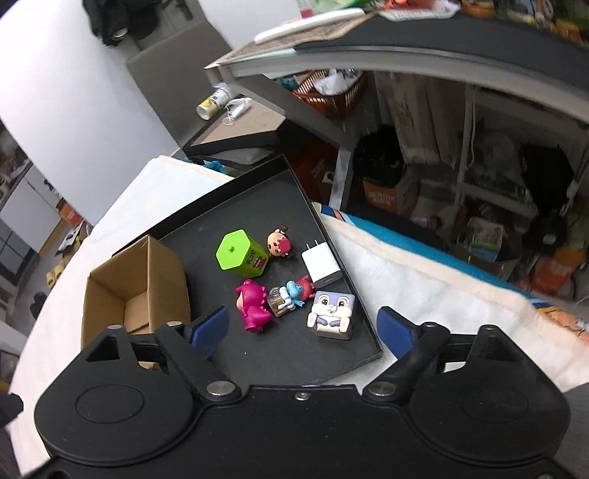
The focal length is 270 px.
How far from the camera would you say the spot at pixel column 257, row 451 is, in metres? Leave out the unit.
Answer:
0.039
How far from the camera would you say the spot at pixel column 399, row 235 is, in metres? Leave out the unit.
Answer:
0.361
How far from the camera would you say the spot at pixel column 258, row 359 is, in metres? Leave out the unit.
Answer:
0.315
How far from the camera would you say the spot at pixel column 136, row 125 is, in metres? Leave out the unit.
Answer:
1.413
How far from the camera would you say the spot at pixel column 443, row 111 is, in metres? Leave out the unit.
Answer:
0.493
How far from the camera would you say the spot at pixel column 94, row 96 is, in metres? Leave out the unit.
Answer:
1.107
